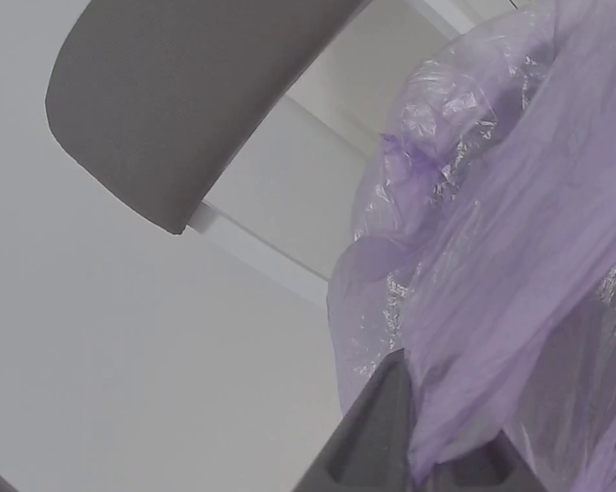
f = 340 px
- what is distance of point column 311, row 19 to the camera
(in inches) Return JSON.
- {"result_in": 10.5}
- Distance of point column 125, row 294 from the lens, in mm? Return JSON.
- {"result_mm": 605}
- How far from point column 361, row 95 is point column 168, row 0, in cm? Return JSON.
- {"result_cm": 36.1}
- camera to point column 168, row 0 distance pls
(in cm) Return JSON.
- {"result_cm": 25.1}
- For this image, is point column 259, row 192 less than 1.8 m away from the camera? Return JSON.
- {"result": true}
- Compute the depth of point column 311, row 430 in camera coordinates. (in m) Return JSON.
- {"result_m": 0.682}
